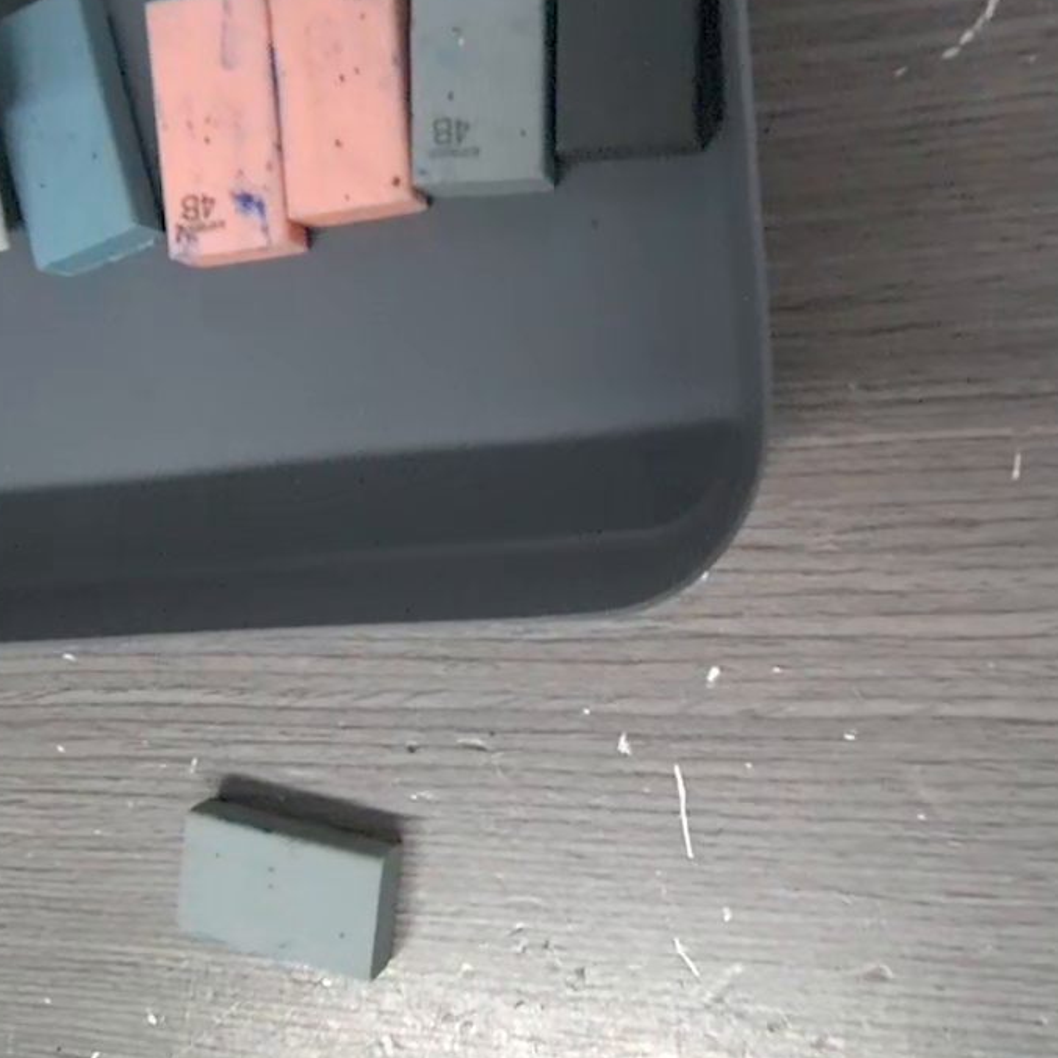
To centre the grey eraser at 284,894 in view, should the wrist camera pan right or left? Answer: Left
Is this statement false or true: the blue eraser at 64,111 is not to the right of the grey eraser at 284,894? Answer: True
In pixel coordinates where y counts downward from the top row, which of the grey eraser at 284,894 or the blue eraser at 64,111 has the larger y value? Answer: The grey eraser
